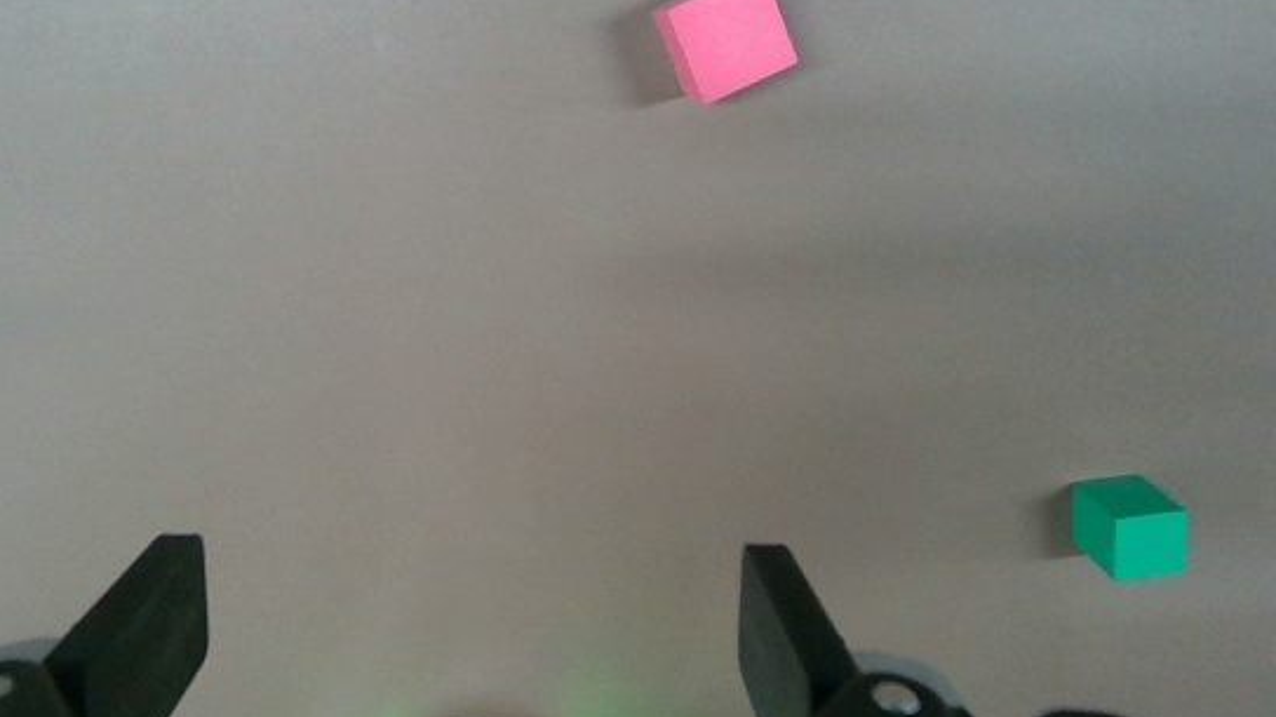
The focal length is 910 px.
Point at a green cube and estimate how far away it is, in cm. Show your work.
Position in the image: (1126, 523)
Edges: (1130, 476), (1130, 579)
Apparent size = 579 − 476 = 103 px
True size ≈ 7.3 cm
Depth = focal length × true size / apparent size = 910 × 7.3 / 103 = 64.5 cm
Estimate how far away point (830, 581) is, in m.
0.68
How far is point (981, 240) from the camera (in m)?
0.61
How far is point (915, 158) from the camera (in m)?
0.60
